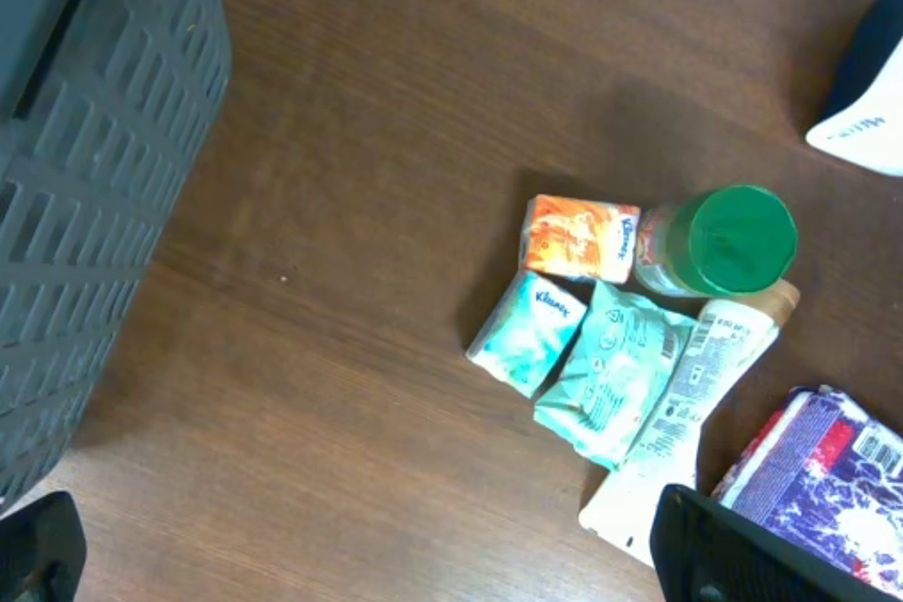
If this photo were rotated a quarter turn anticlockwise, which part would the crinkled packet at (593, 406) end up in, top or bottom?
Top
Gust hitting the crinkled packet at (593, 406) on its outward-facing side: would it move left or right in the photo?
Left
